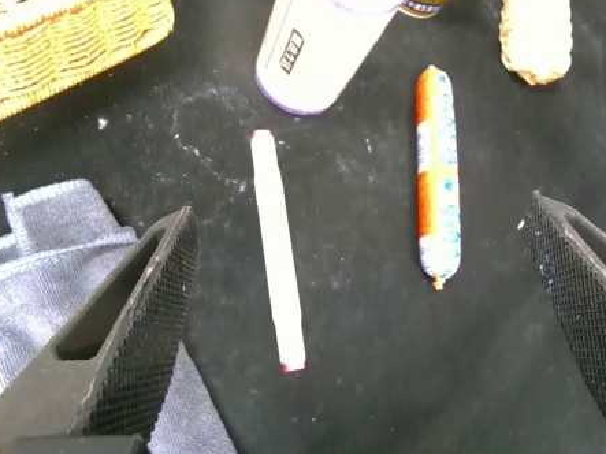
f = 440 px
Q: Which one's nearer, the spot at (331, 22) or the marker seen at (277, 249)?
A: The spot at (331, 22).
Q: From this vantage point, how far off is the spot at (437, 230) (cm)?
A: I'd say 29.6 centimeters.
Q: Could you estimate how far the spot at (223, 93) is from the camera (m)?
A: Looks like 0.303 meters.
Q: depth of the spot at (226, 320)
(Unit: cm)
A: It's 26.0 centimeters away.
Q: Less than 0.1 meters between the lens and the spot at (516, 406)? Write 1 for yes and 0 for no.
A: 0
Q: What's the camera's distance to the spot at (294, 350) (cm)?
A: About 25.8 centimeters.
